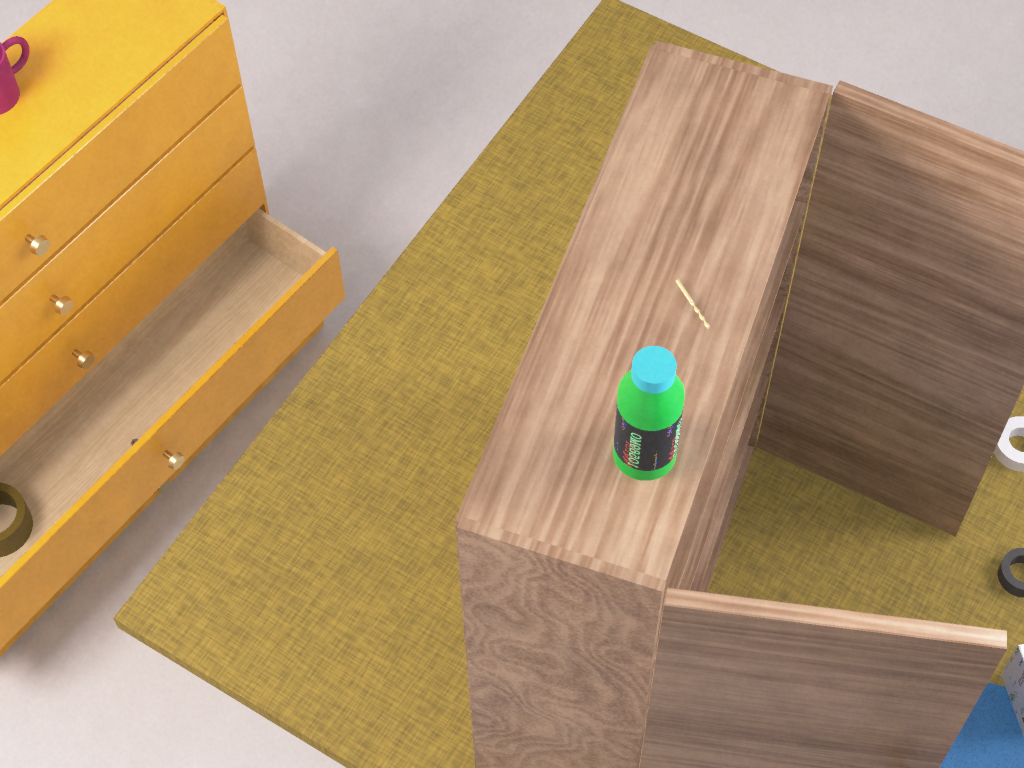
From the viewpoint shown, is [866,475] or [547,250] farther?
[547,250]

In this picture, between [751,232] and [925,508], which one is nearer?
[751,232]

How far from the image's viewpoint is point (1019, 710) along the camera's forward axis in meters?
1.841

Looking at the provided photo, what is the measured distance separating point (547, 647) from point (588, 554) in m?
0.167

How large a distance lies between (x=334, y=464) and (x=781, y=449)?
0.498 meters

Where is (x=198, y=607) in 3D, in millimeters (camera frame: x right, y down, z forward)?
(-336, 239, 1928)

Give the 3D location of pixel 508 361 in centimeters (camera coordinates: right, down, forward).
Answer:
(-0.4, -2.6, 208.4)

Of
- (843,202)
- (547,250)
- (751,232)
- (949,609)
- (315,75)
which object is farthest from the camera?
(315,75)

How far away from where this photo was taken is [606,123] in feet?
7.432

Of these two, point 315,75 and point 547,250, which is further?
point 315,75

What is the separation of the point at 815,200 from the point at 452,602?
23.82 inches

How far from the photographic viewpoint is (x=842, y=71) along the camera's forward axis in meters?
3.305

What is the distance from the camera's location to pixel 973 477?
1849 millimetres

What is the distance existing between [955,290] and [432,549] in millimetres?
648

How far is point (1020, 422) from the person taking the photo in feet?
6.605

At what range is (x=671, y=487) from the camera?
1.307 m

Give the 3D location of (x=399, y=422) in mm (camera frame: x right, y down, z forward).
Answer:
(-128, 44, 2043)

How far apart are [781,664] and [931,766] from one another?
0.713 ft

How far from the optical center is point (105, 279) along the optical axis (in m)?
2.550

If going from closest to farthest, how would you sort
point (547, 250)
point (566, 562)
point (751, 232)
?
point (566, 562), point (751, 232), point (547, 250)

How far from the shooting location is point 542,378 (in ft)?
4.448

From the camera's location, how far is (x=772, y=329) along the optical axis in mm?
1734

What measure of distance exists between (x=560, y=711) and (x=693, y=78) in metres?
0.545
